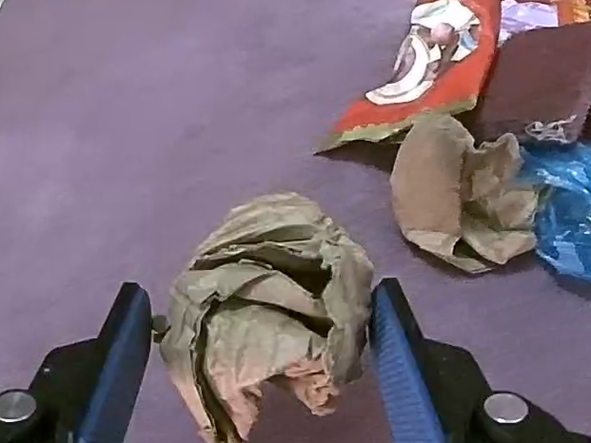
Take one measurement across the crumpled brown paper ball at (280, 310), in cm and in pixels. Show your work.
Real size ≈ 4.7 cm
Opposite edges: (166, 367), (373, 264)
Apparent size = √((373 - 166)² + (367 - 264)²) = 231 px
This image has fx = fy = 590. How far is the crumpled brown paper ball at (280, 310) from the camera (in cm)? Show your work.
Depth = focal length · real size / apparent size = 590 · 4.7 / 231 = 12.0 cm
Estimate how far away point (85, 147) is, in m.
0.279
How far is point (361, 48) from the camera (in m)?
0.330
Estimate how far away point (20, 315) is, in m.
0.202
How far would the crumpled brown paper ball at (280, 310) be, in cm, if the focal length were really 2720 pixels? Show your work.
Depth = focal length · real size / apparent size = 2720 · 4.7 / 231 = 55.3 cm
